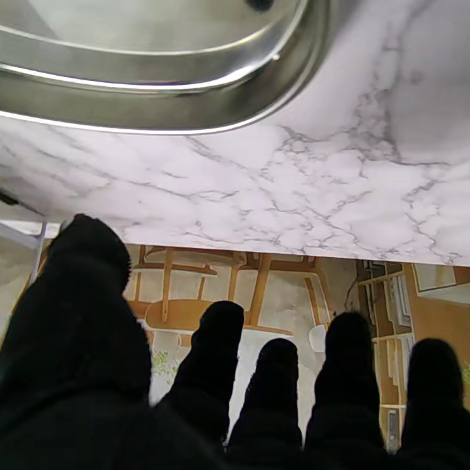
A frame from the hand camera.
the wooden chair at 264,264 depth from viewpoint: 68.9 cm
